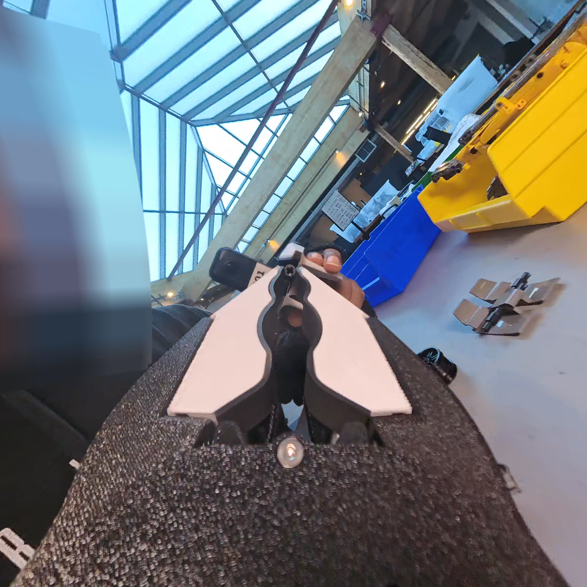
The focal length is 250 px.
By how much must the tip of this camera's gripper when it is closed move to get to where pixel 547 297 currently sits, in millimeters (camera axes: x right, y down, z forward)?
(191, 18, 33)

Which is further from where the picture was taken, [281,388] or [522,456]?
[281,388]

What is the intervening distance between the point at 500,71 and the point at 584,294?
239.20 inches

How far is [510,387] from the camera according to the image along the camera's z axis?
157 millimetres

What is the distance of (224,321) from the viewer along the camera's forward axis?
0.304 feet

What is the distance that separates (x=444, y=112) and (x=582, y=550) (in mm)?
4564

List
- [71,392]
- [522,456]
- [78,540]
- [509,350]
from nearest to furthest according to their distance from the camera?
[78,540], [522,456], [509,350], [71,392]

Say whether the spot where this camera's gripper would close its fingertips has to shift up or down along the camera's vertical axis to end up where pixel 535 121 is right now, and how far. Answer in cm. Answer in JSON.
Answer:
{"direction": "up", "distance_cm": 13.5}

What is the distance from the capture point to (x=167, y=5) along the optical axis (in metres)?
3.398

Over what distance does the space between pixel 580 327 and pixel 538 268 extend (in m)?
0.089

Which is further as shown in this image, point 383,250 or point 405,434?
point 383,250

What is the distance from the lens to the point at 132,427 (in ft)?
0.196

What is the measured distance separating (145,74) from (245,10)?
6.309ft

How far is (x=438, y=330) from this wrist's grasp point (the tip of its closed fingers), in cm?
20.6

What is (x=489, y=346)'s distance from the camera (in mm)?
196

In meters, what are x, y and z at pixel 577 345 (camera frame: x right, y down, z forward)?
(0.165, 0.030, 0.143)

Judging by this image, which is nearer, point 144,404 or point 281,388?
point 144,404

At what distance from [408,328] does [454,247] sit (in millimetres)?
187

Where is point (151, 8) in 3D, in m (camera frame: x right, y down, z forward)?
(-1.920, -3.858, 3.336)

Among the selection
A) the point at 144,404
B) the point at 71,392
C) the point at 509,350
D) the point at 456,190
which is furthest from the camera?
the point at 456,190

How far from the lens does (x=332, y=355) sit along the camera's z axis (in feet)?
0.260

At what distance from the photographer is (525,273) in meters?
0.206

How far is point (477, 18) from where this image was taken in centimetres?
459.0

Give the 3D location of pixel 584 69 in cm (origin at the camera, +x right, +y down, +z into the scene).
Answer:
(24.0, -18.5, 20.3)

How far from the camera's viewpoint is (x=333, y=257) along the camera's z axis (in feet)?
0.727

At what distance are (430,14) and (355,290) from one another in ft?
25.168

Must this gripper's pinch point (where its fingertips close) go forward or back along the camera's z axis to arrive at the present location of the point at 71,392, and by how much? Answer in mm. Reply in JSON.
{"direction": "forward", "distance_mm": 88}
